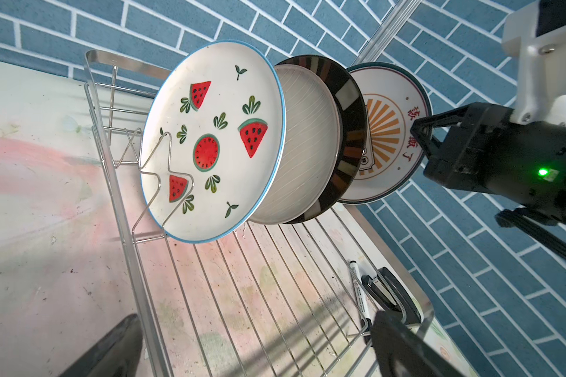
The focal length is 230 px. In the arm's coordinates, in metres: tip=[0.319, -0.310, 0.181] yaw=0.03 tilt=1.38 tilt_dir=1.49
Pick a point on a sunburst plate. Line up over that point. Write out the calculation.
Sunburst plate: at (387, 139)
Where the gripper would land: below the image
Error right in the image ≈ 0.165 m
Error up in the image ≈ 0.217 m
Image right, in the arm's axes = (cos(yaw), sin(yaw)) = (cos(0.03), sin(0.03)) = (1.000, 0.030)
Image up, in the arm's axes = (-sin(yaw), cos(yaw)) = (-0.030, 1.000)
Move = error right × image right + error up × image up = 0.165 × (1.000, 0.030) + 0.217 × (-0.030, 1.000) = (0.158, 0.222) m
New position = tip + move = (0.319, -0.310) + (0.158, 0.222) = (0.477, -0.088) m
Distance to move = √(0.158² + 0.222²) = 0.272 m
Lined up before moving (within 0.02 m)? 0.272 ≥ 0.02, so no
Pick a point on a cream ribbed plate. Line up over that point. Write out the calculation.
Cream ribbed plate: at (307, 160)
Where the gripper would land: below the image
Error right in the image ≈ 0.090 m
Error up in the image ≈ 0.204 m
Image right, in the arm's axes = (cos(yaw), sin(yaw)) = (cos(0.03), sin(0.03)) = (1.000, 0.030)
Image up, in the arm's axes = (-sin(yaw), cos(yaw)) = (-0.030, 1.000)
Move = error right × image right + error up × image up = 0.090 × (1.000, 0.030) + 0.204 × (-0.030, 1.000) = (0.084, 0.207) m
New position = tip + move = (0.319, -0.310) + (0.084, 0.207) = (0.403, -0.103) m
Distance to move = √(0.084² + 0.207²) = 0.223 m
Lined up before moving (within 0.02 m)? 0.223 ≥ 0.02, so no
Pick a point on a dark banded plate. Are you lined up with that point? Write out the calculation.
Dark banded plate: at (351, 120)
Where the gripper would land: below the image
Error right in the image ≈ 0.109 m
Error up in the image ≈ 0.216 m
Image right, in the arm's axes = (cos(yaw), sin(yaw)) = (cos(0.03), sin(0.03)) = (1.000, 0.030)
Image up, in the arm's axes = (-sin(yaw), cos(yaw)) = (-0.030, 1.000)
Move = error right × image right + error up × image up = 0.109 × (1.000, 0.030) + 0.216 × (-0.030, 1.000) = (0.103, 0.219) m
New position = tip + move = (0.319, -0.310) + (0.103, 0.219) = (0.422, -0.091) m
Distance to move = √(0.103² + 0.219²) = 0.242 m
Lined up (within 0.02 m)? 0.242 ≥ 0.02, so no
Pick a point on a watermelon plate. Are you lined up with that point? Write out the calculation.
Watermelon plate: at (213, 139)
Where the gripper would land: below the image
Error right in the image ≈ -0.023 m
Error up in the image ≈ 0.194 m
Image right, in the arm's axes = (cos(yaw), sin(yaw)) = (cos(0.03), sin(0.03)) = (1.000, 0.030)
Image up, in the arm's axes = (-sin(yaw), cos(yaw)) = (-0.030, 1.000)
Move = error right × image right + error up × image up = -0.023 × (1.000, 0.030) + 0.194 × (-0.030, 1.000) = (-0.029, 0.193) m
New position = tip + move = (0.319, -0.310) + (-0.029, 0.193) = (0.290, -0.117) m
Distance to move = √((-0.029)² + 0.193²) = 0.195 m
Lined up (within 0.02 m)? 0.195 ≥ 0.02, so no
